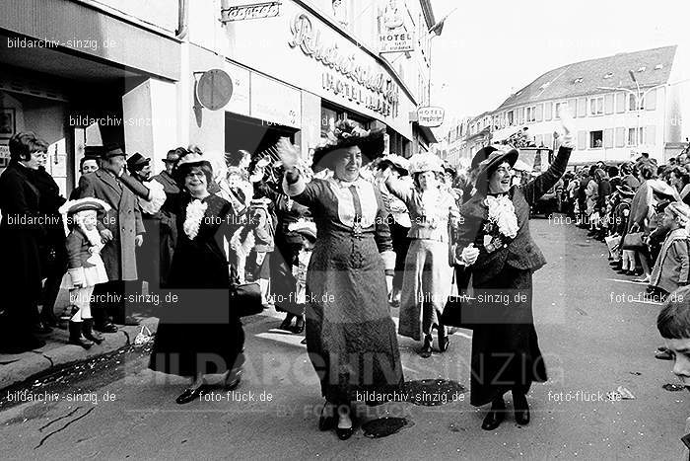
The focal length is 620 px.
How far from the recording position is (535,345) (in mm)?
4496

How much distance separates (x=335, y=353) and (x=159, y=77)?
22.9ft

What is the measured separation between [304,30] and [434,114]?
38.6 ft

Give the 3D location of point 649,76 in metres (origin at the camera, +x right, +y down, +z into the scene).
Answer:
(29.39, -14.86, 59.66)

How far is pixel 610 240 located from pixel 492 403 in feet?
31.7

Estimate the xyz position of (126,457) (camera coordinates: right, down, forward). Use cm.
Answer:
(-135, 140, 380)

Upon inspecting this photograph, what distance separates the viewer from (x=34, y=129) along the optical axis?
8.93 metres

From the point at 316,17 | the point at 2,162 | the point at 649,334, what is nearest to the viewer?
the point at 649,334

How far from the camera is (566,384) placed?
16.8 ft

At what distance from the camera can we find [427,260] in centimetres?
628

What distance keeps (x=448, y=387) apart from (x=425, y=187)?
2.12 metres

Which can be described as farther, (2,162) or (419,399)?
(2,162)

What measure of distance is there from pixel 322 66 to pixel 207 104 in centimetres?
622

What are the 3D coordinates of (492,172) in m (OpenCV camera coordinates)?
(1.07, -0.42, 4.50)

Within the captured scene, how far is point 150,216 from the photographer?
7445 millimetres

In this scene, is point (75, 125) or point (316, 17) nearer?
point (75, 125)

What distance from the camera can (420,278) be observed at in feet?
20.5

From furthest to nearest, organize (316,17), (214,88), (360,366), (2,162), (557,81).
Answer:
(557,81)
(316,17)
(214,88)
(2,162)
(360,366)

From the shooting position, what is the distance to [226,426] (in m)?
4.27

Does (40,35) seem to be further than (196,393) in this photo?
Yes

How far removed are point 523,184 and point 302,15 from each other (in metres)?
10.7

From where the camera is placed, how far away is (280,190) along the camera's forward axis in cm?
686

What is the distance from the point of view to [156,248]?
298 inches
